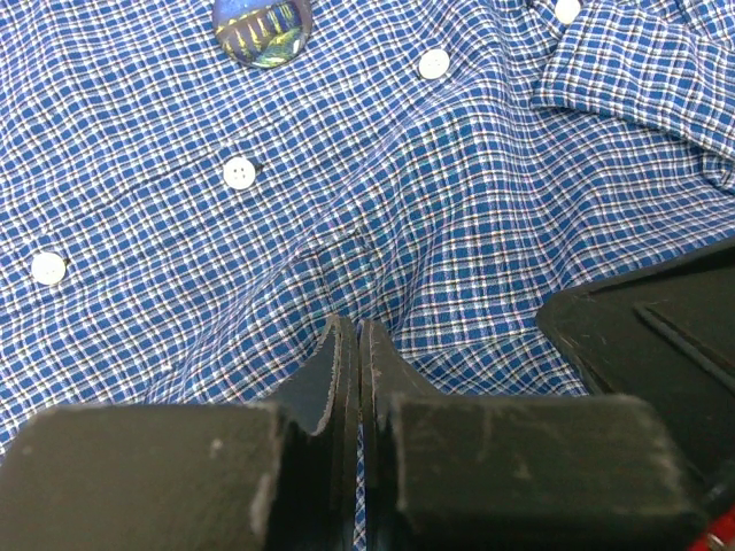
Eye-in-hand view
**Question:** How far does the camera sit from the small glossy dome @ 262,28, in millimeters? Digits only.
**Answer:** 193

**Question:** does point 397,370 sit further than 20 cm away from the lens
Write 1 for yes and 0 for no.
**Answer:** 0

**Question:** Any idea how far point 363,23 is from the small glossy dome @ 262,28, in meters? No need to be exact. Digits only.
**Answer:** 0.04

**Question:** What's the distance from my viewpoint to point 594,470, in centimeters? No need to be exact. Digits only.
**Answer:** 3

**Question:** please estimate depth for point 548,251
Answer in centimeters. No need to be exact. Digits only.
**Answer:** 17

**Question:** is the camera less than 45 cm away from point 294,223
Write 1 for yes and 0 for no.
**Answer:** 1

